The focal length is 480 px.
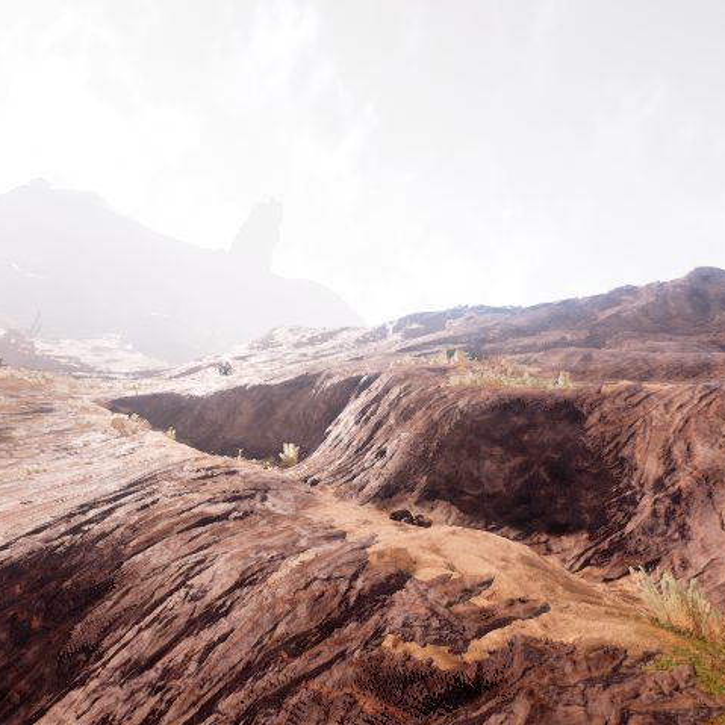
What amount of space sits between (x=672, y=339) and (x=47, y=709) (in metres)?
25.8

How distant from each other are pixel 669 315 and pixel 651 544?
82.0 ft

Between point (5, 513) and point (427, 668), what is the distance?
625 cm

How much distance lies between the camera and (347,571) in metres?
3.05

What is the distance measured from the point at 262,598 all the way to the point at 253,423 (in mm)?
12085

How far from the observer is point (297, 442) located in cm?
1332

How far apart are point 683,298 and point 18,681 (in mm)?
31537

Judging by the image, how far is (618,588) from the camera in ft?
16.1

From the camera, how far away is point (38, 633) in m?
3.56

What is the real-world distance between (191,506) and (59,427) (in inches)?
428

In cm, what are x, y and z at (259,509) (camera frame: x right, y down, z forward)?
(-100, 144, 452)

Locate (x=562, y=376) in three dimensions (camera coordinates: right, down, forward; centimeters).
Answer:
(489, 41, 1229)

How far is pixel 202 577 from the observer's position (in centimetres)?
339

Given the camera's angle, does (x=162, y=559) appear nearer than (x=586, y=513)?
Yes

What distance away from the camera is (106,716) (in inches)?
101

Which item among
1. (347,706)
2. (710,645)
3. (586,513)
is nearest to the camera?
(347,706)

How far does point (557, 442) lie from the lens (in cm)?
791

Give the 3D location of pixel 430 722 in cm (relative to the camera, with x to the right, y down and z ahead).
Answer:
(30, 162, 207)

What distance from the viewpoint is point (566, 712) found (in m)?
2.08

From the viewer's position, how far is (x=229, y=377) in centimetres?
1802

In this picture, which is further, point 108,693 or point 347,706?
point 108,693

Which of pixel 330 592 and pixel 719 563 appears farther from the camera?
pixel 719 563

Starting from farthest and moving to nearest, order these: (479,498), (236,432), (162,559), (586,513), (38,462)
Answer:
(236,432) → (38,462) → (479,498) → (586,513) → (162,559)
